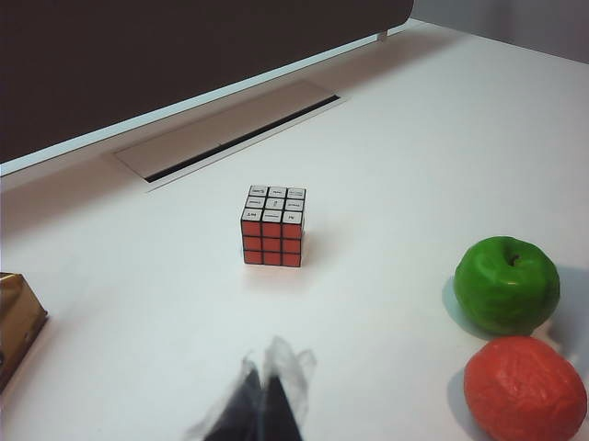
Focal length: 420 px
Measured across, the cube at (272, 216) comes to 58 mm.
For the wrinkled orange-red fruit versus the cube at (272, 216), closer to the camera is the wrinkled orange-red fruit.
